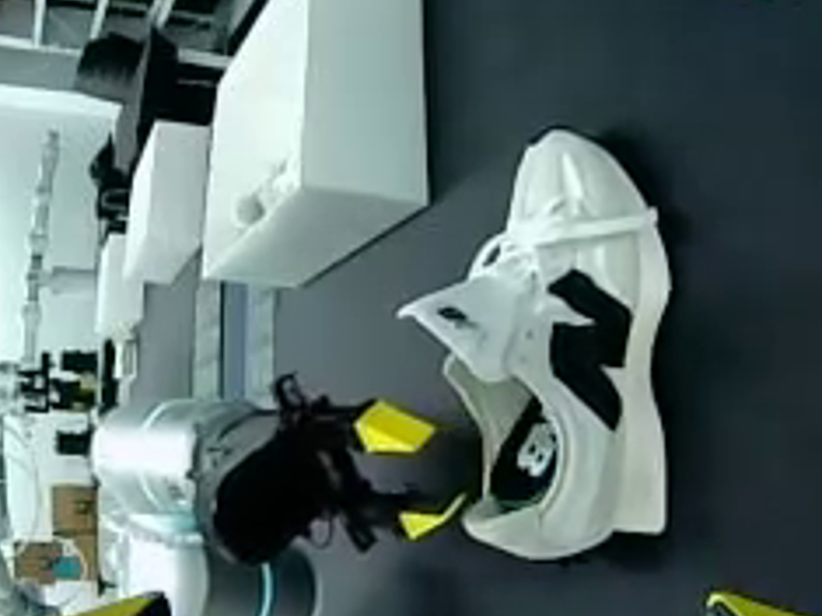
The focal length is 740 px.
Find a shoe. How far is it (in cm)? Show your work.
Position in the image: (547, 334)
Edge pixels: (446, 375), (659, 317)
Size in pixels = sqrt((659 - 446)**2 + (375 - 317)**2) = 221 px
Actual size ~ 14.1 cm
Distance = focal length * actual size / size in pixels = 740 * 14.1 / 221 = 47.2 cm
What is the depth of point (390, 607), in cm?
75.5
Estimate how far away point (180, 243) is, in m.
1.712
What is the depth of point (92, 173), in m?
4.294
